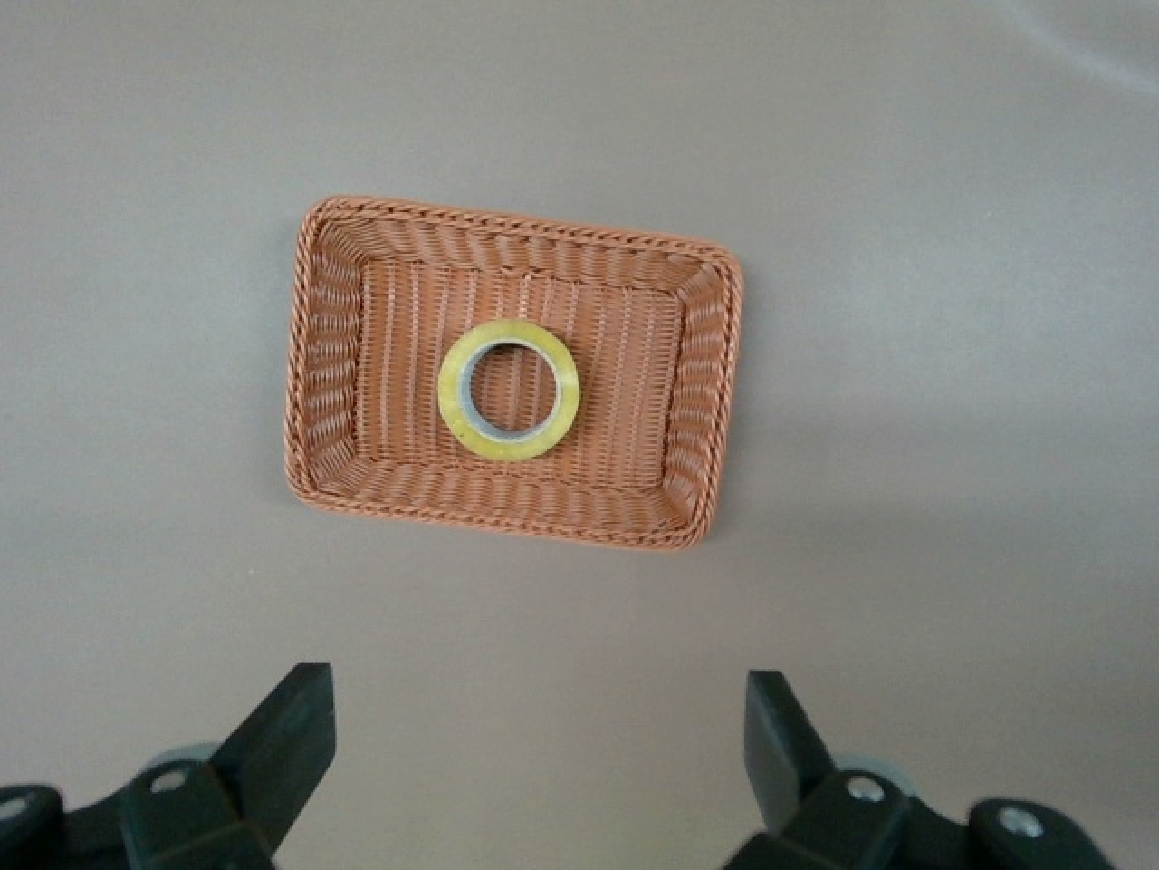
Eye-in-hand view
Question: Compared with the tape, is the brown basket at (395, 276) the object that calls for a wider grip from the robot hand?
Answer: yes

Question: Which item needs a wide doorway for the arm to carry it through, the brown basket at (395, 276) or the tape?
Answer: the brown basket

